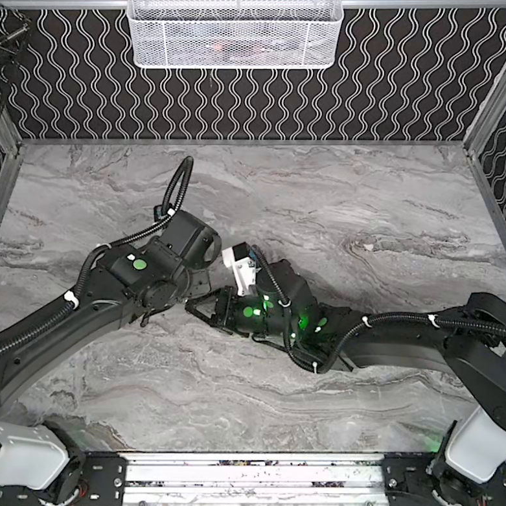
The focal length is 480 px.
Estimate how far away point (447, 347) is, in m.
0.497
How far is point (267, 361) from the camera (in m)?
0.882
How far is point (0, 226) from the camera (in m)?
1.076
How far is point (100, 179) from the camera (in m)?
1.145
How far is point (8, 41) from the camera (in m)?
0.928
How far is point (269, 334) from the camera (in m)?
0.721
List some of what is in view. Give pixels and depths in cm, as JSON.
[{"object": "items in white basket", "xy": [230, 52], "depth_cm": 90.8}, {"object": "aluminium base rail", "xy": [258, 481], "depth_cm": 76.9}]
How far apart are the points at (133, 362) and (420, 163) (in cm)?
81.8
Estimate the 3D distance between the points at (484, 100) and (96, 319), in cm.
106.2
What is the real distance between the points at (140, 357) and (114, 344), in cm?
5.9
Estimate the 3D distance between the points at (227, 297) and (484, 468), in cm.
39.4
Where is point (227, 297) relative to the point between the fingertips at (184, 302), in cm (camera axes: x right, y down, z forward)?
7.0, -2.7, -8.3
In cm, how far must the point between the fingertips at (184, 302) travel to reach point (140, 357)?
16.0
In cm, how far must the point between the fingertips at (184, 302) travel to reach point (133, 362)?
17.2
